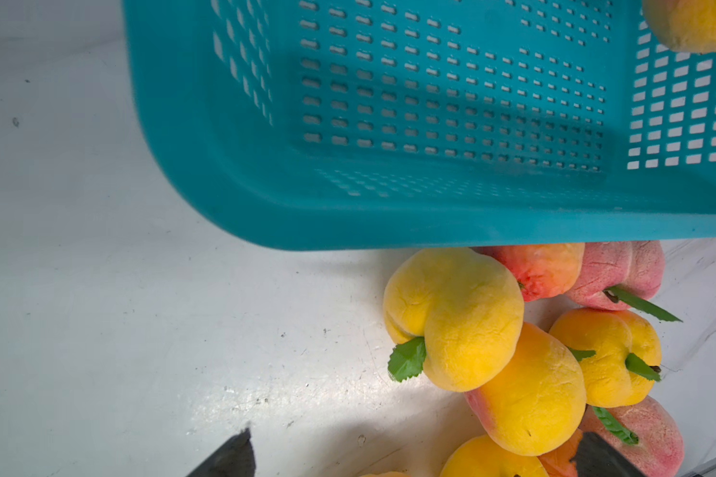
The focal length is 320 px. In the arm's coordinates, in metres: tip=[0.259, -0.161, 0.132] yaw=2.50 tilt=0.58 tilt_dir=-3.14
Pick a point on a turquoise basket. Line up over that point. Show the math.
Turquoise basket: at (358, 111)
Spot straight below the gripper: (315, 328)
Error right in the image ≈ 0.027 m
Error up in the image ≈ 0.120 m
Image right, in the arm's axes = (cos(yaw), sin(yaw)) = (cos(2.50), sin(2.50)) = (-0.801, 0.598)
Image up, in the arm's axes = (-sin(yaw), cos(yaw)) = (-0.598, -0.801)
Move = error right * image right + error up * image up = 0.027 * (-0.801, 0.598) + 0.120 * (-0.598, -0.801) = (-0.093, -0.080) m
Target = tip + move = (0.259, -0.161) + (-0.093, -0.080) = (0.166, -0.241) m
Length of the move = sqrt((-0.093)^2 + (-0.080)^2) = 0.123 m
Lined up already (within 0.02 m)? 0.123 >= 0.02, so no
